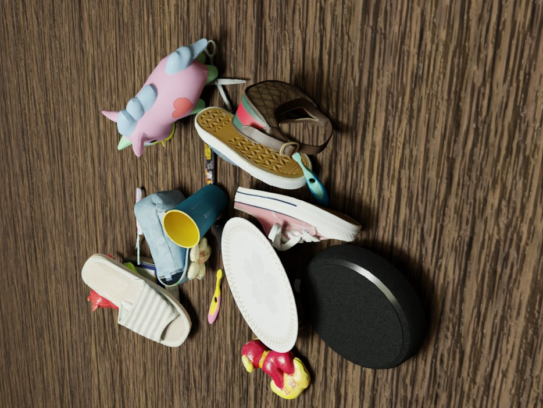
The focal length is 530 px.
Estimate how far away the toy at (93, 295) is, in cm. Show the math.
Edges: (106, 254), (112, 308)
Real size across the view ≈ 13.1 cm
Size in pixels = sqrt((112 - 106)^2 + (308 - 254)^2) = 54 px
Distance from the camera = focal length * real size / size in pixels = 530 * 13.1 / 54 = 128.6 cm
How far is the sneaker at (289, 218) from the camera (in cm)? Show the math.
Edges: (234, 196), (358, 235)
Real size across the view ≈ 21.1 cm
Size in pixels = sqrt((358 - 234)^2 + (235 - 196)^2) = 130 px
Distance from the camera = focal length * real size / size in pixels = 530 * 21.1 / 130 = 86.0 cm
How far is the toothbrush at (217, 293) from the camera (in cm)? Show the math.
Edges: (222, 269), (210, 324)
Real size across the view ≈ 11.3 cm
Size in pixels = sqrt((222 - 210)^2 + (324 - 269)^2) = 56 px
Distance from the camera = focal length * real size / size in pixels = 530 * 11.3 / 56 = 106.9 cm
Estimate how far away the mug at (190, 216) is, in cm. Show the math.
Edges: (216, 185), (172, 241)
Real size across the view ≈ 13.1 cm
Size in pixels = sqrt((216 - 172)^2 + (241 - 185)^2) = 71 px
Distance from the camera = focal length * real size / size in pixels = 530 * 13.1 / 71 = 97.8 cm
